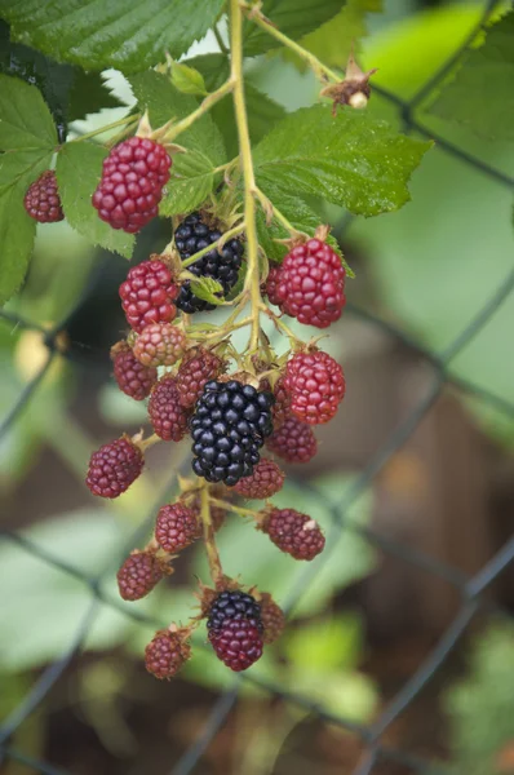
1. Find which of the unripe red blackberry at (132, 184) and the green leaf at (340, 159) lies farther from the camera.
That would be the green leaf.
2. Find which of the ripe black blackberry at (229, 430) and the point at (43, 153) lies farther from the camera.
That would be the point at (43, 153).
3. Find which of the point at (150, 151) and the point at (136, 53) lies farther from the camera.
That would be the point at (136, 53).
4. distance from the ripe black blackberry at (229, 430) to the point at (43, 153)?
Straight line: 11.1 cm.
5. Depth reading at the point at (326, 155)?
Estimated at 38.3 cm.
